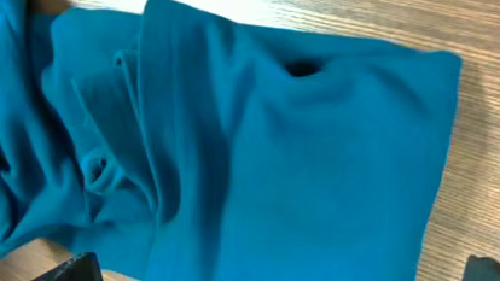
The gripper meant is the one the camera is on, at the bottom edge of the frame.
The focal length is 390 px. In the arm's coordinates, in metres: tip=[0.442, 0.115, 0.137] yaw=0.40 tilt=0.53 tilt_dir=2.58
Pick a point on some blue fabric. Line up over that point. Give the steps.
Blue fabric: at (215, 148)
Where the gripper would land: (361, 199)
Error right in the image ~ -0.080 m
Error up in the image ~ 0.025 m
Image right, in the arm's axes = (cos(yaw), sin(yaw)) = (cos(0.40), sin(0.40)) = (0.921, 0.389)
Image up, in the arm's axes = (-sin(yaw), cos(yaw)) = (-0.389, 0.921)
Move = error right * image right + error up * image up = -0.080 * (0.921, 0.389) + 0.025 * (-0.389, 0.921) = (-0.083, -0.008) m
Target = tip + move = (0.442, 0.115) + (-0.083, -0.008) = (0.359, 0.107) m
Distance to move = sqrt((-0.083)**2 + (-0.008)**2) = 0.083 m
Lined up before the move (within 0.02 m)? 0.083 >= 0.02, so no
